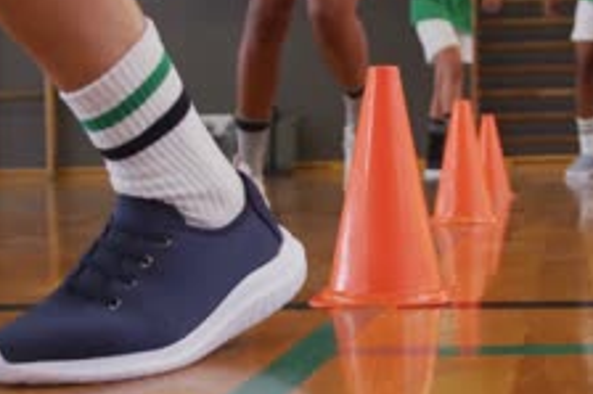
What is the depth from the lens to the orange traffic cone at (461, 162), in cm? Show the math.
Edges: (456, 101), (482, 224)
Real size parallel to the image plane ≈ 32.3 cm
Size in pixels = √((482 − 456)² + (224 − 101)²) = 126 px
Focal length ≈ 1120 px
Depth = focal length × real size ÷ size in pixels = 1120 × 32.3 ÷ 126 = 287.1 cm
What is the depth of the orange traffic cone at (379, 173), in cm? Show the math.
Edges: (380, 65), (379, 306)
Real size parallel to the image plane ≈ 33.4 cm
Size in pixels = √((380 − 379)² + (306 − 65)²) = 241 px
Depth = focal length × real size ÷ size in pixels = 1120 × 33.4 ÷ 241 = 155.2 cm
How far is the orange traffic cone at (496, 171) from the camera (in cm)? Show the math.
Edges: (482, 114), (505, 214)
Real size parallel to the image plane ≈ 38.5 cm
Size in pixels = √((505 − 482)² + (214 − 114)²) = 103 px
Depth = focal length × real size ÷ size in pixels = 1120 × 38.5 ÷ 103 = 418.6 cm
